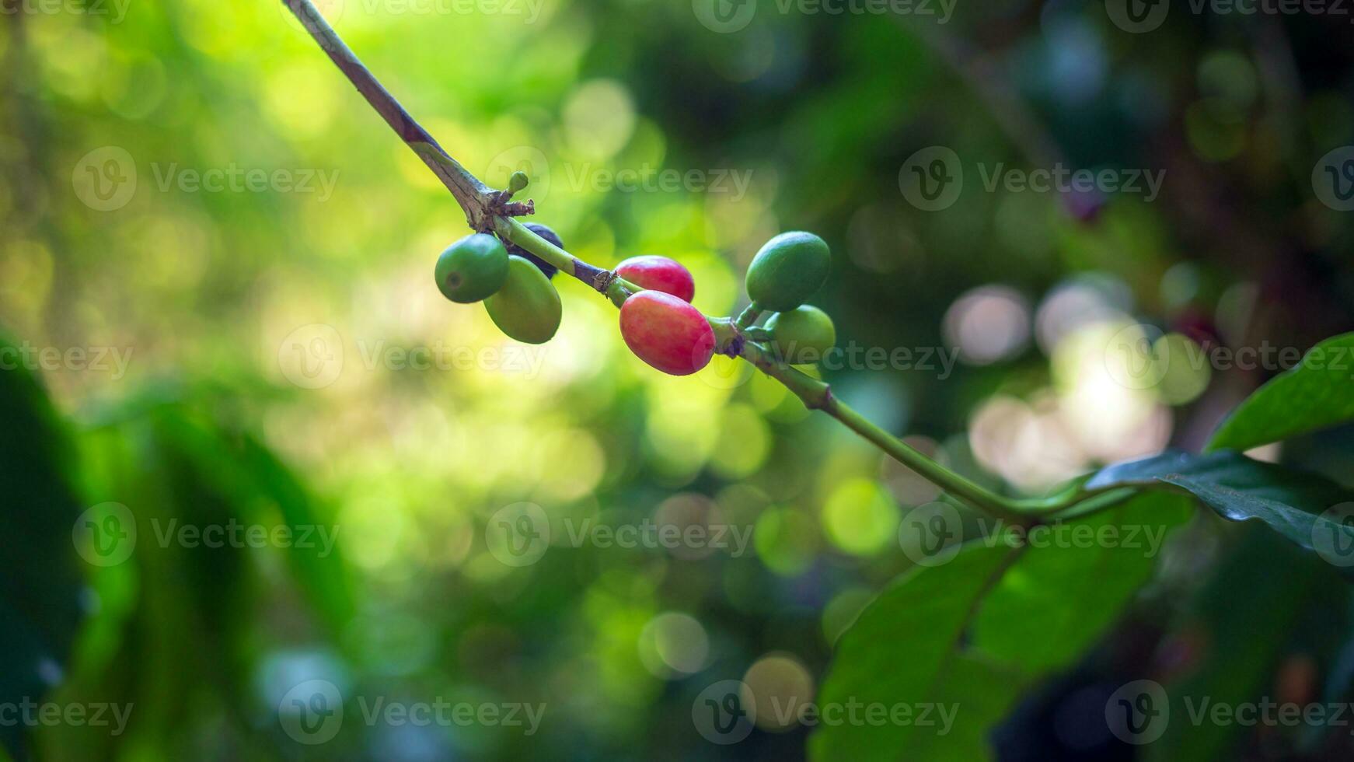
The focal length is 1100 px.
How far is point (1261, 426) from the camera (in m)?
0.213
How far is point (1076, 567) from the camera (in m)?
0.253
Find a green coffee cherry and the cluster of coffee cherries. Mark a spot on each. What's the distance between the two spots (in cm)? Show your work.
Green coffee cherry: at (525, 303), depth ≈ 16.2 cm
Cluster of coffee cherries: at (655, 299), depth ≈ 15.8 cm
Offset across the image ≈ 1.9 cm
Depth offset = 16.2 − 15.8 = 0.4 cm
Straight-line distance = √(offset across the image² + depth offset²) = √(1.9² + 0.4²) = 1.9 cm
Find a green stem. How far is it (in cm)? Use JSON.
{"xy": [881, 436], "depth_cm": 17.0}
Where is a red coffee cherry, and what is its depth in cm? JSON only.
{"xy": [666, 333], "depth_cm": 15.6}
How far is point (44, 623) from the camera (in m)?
0.240
